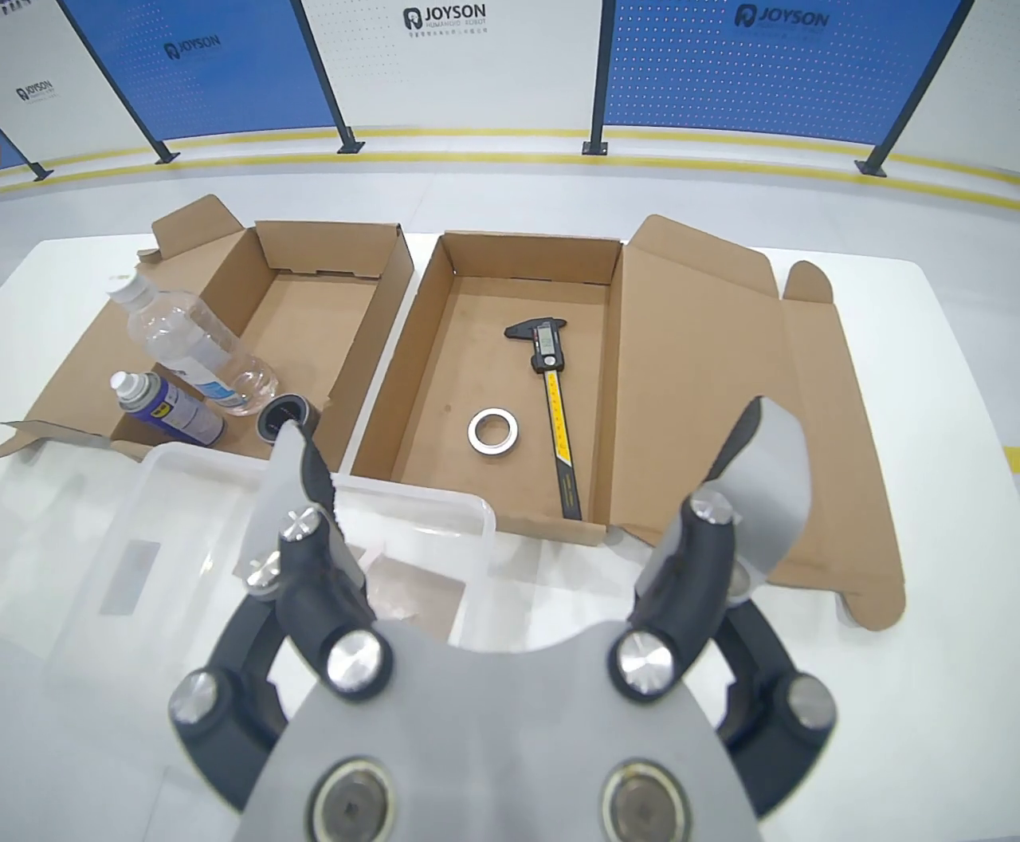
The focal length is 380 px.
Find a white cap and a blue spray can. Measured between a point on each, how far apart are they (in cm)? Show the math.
White cap: at (132, 290), depth ≈ 27.6 cm
Blue spray can: at (150, 395), depth ≈ 32.9 cm
Gap across the image ≈ 8.8 cm
Depth gap = 32.9 - 27.6 = 5.3 cm
Straight-line distance = √(gap across the image² + depth gap²) = √(8.8² + 5.3²) = 10.3 cm
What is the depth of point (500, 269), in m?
0.482
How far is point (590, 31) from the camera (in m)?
1.643
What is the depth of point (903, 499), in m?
0.331
